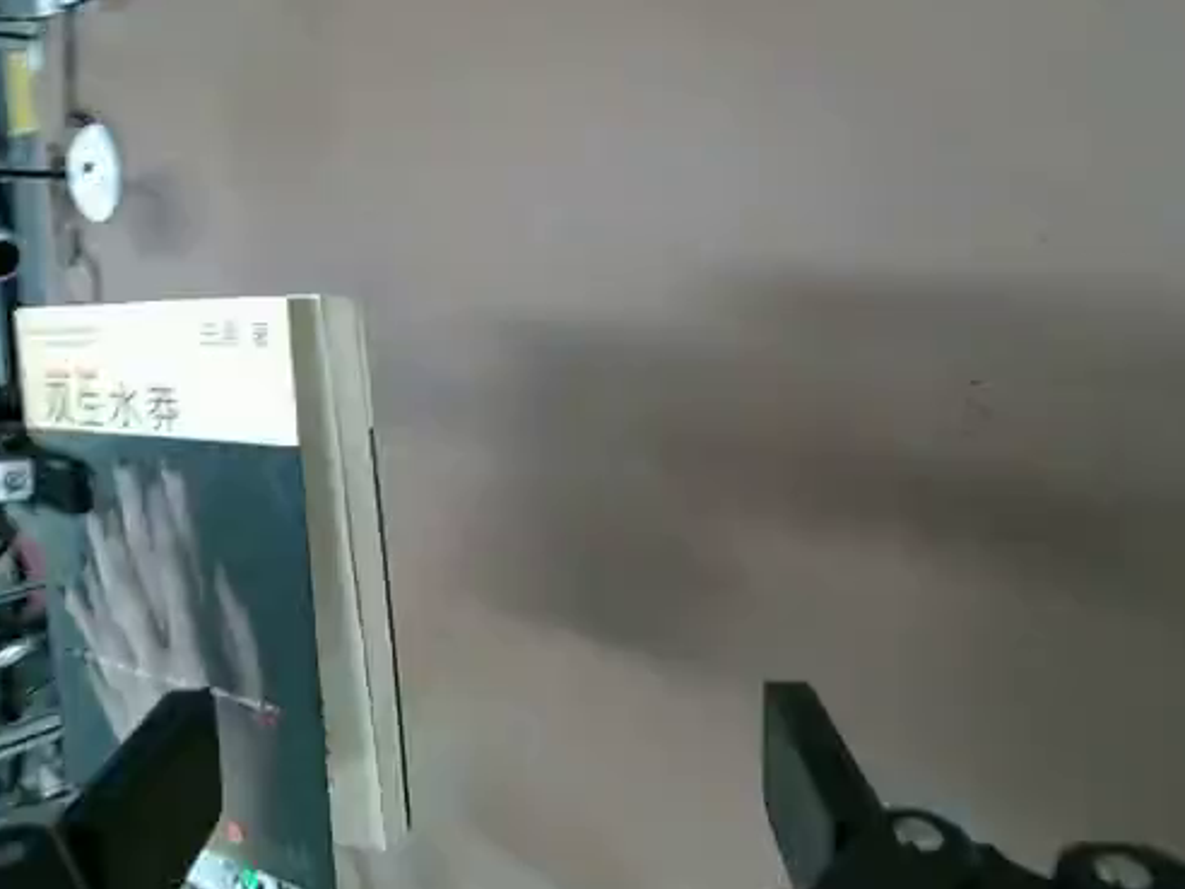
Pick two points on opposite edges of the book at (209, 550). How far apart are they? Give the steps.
True span ≈ 22.9 cm
Edges: (185, 302), (240, 864)
Span in the image = √((240 - 185)² + (864 - 302)²) = 565 px
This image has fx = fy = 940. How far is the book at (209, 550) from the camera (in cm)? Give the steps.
Distance from the camera = focal length · true span / span in the image = 940 · 22.9 / 565 = 38.1 cm
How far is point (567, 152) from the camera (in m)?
0.69
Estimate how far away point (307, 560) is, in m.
0.33
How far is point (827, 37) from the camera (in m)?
0.54
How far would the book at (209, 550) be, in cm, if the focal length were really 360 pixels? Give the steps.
Distance from the camera = focal length · true span / span in the image = 360 · 22.9 / 565 = 14.6 cm
